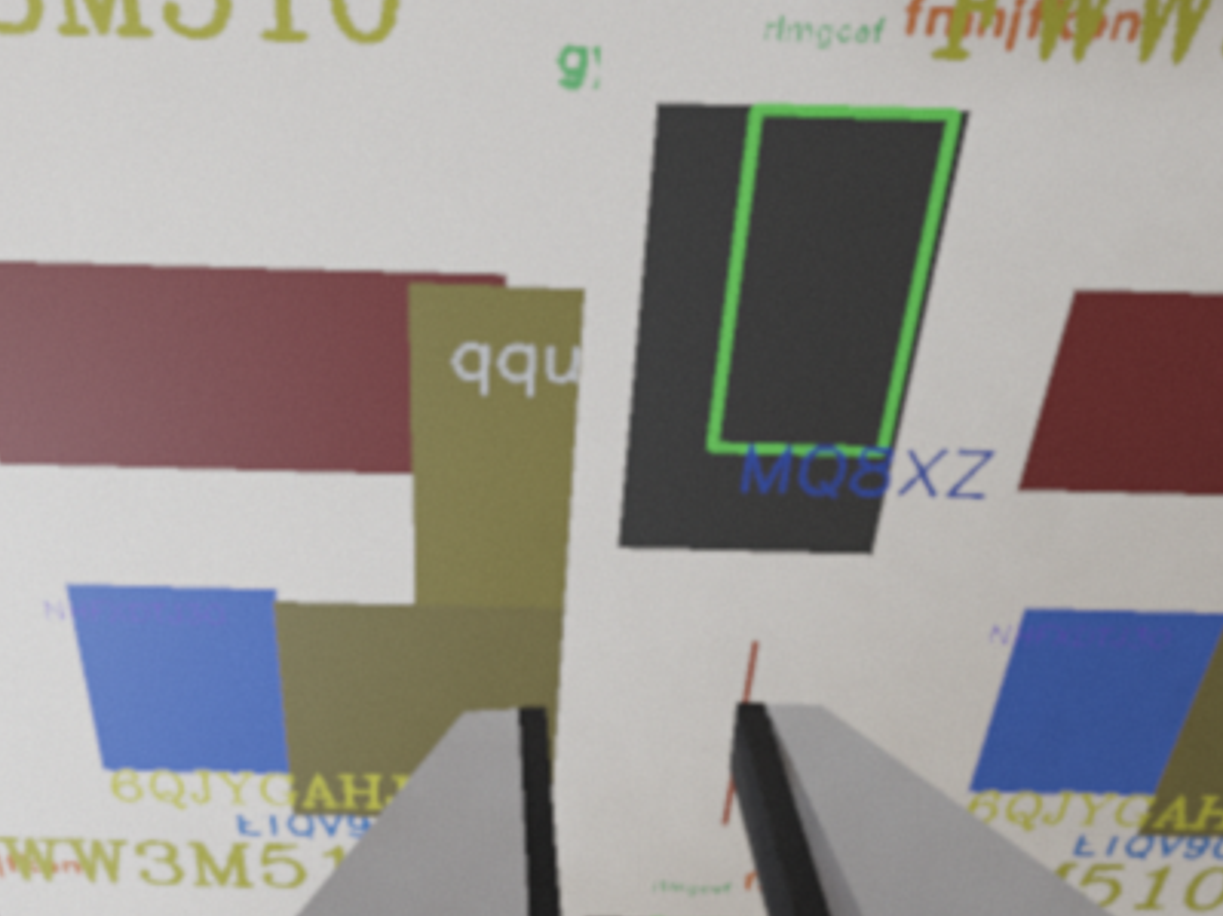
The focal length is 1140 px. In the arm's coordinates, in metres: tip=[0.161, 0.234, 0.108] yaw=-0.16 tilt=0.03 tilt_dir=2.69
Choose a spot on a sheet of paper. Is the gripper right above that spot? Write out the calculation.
Sheet of paper: pixel (574, 280)
Going straight down, the gripper lands at: (592, 389)
Gap right in the image: about -0.003 m
Gap up in the image: about 0.014 m
Image right, in the arm's axes = (cos(yaw), sin(yaw)) = (cos(-0.16), sin(-0.16)) = (0.987, -0.159)
Image up, in the arm's axes = (-sin(yaw), cos(yaw)) = (0.159, 0.987)
Move = gap right * image right + gap up * image up = -0.003 * (0.987, -0.159) + 0.014 * (0.159, 0.987) = (-0.001, 0.014) m
Target = tip + move = (0.161, 0.234) + (-0.001, 0.014) = (0.160, 0.248) m
Distance to move = sqrt((-0.001)^2 + 0.014^2) = 0.014 m
Lined up (within 0.02 m)? 0.014 < 0.02, so yes
